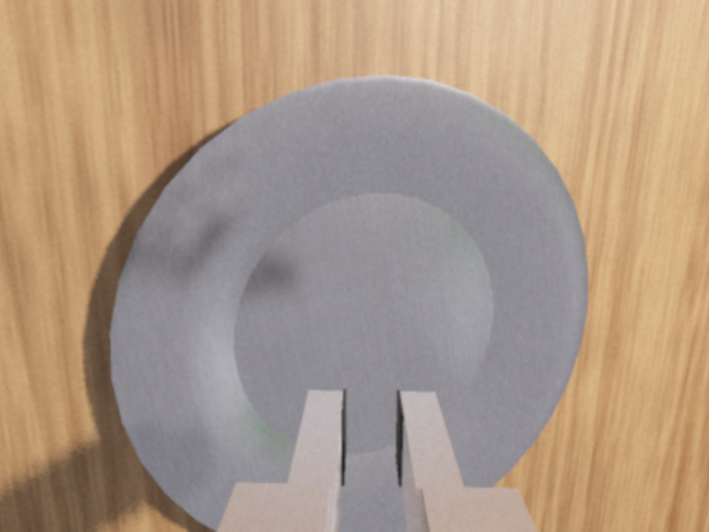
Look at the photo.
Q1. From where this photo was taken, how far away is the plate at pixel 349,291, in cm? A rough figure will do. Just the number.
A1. 26

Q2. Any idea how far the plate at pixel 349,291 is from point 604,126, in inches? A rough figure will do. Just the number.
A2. 6

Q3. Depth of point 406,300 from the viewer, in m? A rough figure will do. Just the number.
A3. 0.27

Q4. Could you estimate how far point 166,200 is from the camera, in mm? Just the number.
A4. 207

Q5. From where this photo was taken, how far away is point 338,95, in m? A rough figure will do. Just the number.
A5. 0.22

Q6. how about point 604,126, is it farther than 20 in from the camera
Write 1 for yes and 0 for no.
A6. 0

